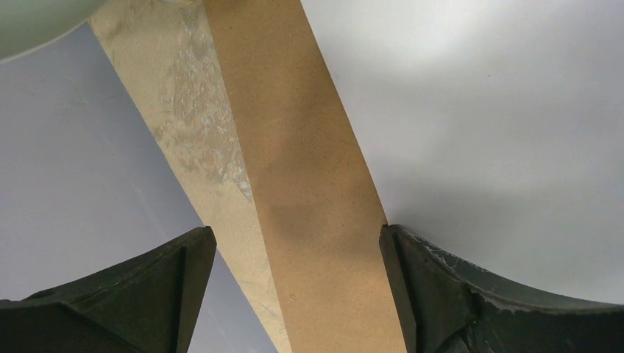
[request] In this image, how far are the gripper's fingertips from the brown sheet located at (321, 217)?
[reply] 2.4 centimetres
